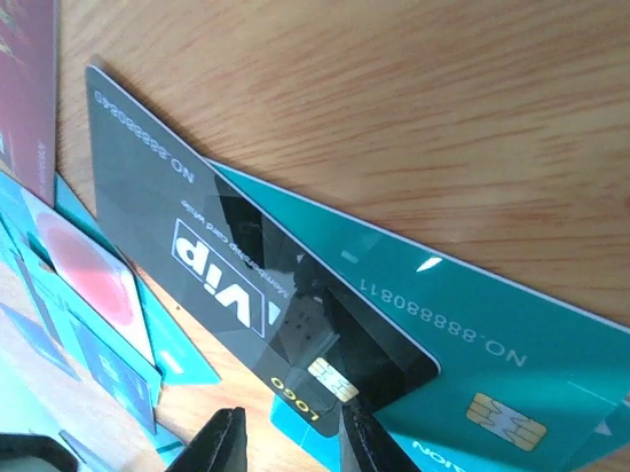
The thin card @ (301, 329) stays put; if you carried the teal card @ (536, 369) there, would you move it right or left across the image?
Left
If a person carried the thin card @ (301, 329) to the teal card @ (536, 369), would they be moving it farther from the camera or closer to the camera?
Closer
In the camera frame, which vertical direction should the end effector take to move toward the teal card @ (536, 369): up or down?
Up
